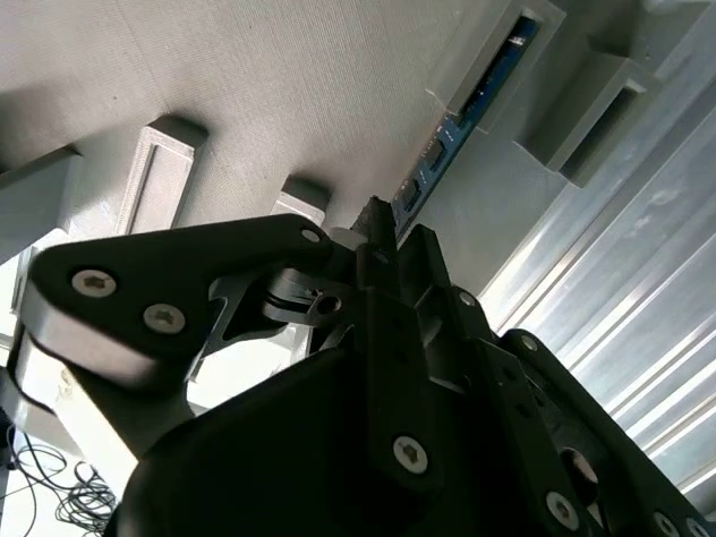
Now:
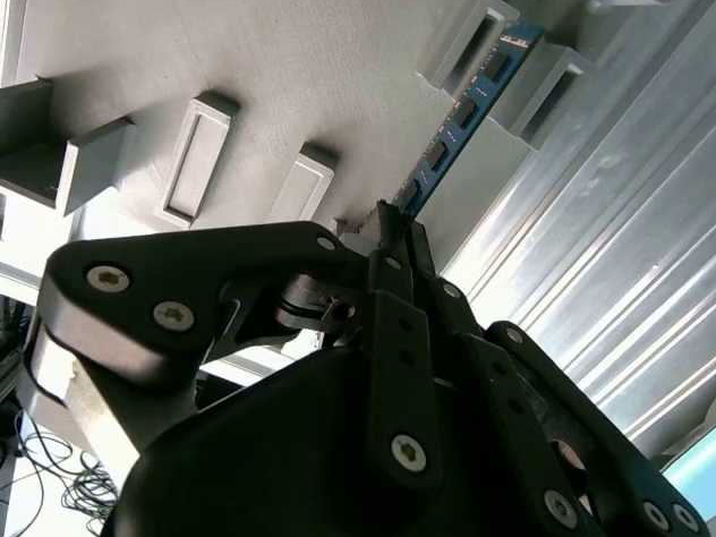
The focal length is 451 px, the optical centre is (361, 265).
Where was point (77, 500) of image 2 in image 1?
[72, 513]
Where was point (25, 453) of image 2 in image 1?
[18, 466]
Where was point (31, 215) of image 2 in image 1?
out of view
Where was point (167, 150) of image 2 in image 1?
[120, 185]
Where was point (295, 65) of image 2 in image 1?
[274, 81]
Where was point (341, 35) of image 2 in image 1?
[332, 44]
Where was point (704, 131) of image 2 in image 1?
out of view
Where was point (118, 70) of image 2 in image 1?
[55, 89]
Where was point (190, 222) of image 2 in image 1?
hidden
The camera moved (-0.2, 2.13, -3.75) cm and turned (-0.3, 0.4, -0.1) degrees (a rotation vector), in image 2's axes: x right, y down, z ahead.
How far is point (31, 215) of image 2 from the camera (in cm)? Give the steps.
In image 1: out of view, so can't triangulate
Depth by eye ≈ 22.7 cm
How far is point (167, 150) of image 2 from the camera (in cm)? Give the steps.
In image 1: (120, 185)
Lens distortion: small
Corrected for the turn = (120, 185) rotated by (0.3, -0.4, 0.1) degrees = (116, 182)
Parallax in x = 116 - 167 = -51 px
Pixels from centre = 116 - 361 = -245 px
Depth = (focal length * move right - pixels from centre * move ahead) / parallax = (451 * (-0.2) - (-245) * (-3.75)) / (-51) = (-90.2 - 918.75) / (-51) = -1008.95 / (-51) = 19.8 cm
